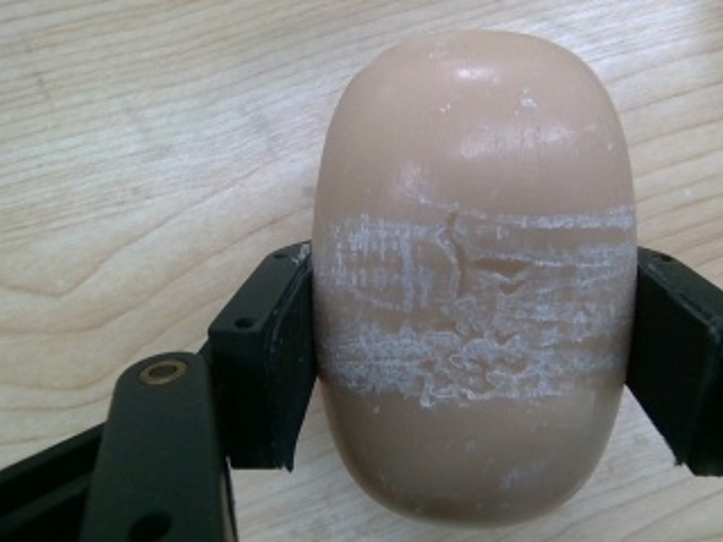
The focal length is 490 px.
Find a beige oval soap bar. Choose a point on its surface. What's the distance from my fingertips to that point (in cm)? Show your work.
Where the fingertips would meet: at (457, 303), depth ≈ 11.4 cm
Beige oval soap bar: at (473, 229), depth ≈ 6.8 cm
Forward = object depth - fingertip depth = 6.8 - 11.4 = -4.6 cm
Right of the fingertips ≈ -0.2 cm
Down from the fingertips ≈ -1.3 cm
Distance = √(forward² + right² + down²) = √((-4.6)² + (-0.2)² + (-1.3)²) = 4.8 cm
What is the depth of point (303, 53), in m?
0.126
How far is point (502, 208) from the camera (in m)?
0.068
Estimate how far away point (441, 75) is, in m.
0.070
